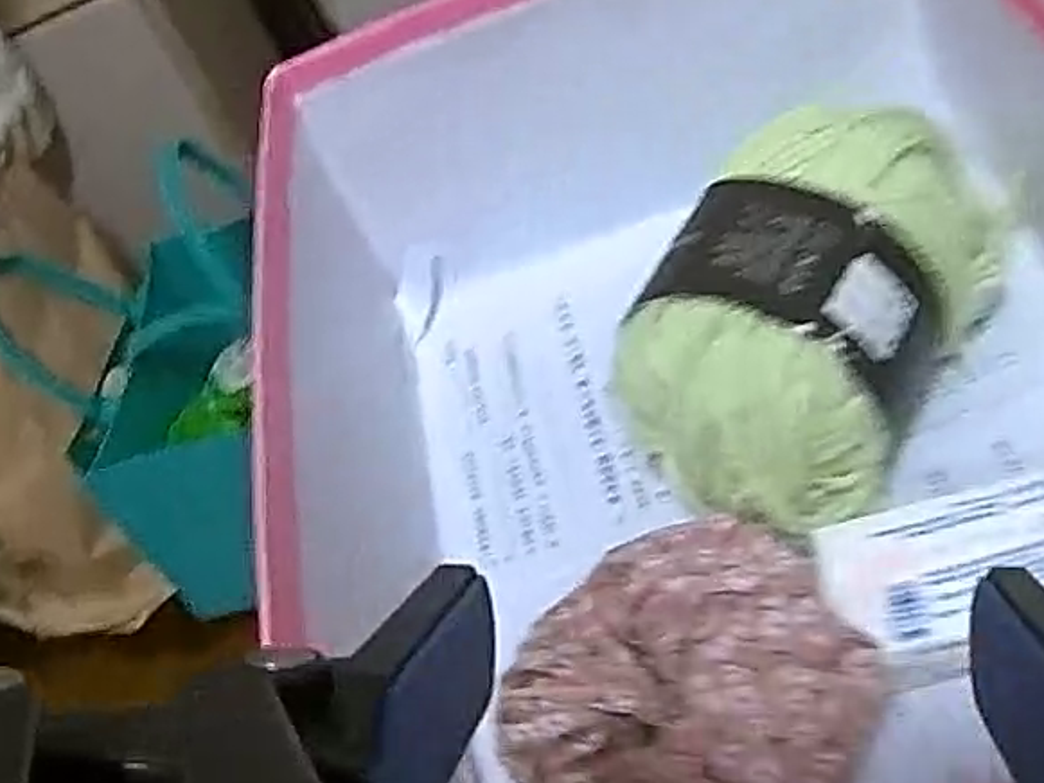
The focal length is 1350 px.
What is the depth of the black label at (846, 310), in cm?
34.7
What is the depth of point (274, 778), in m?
0.09
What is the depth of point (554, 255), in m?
0.46
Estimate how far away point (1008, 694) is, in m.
0.14
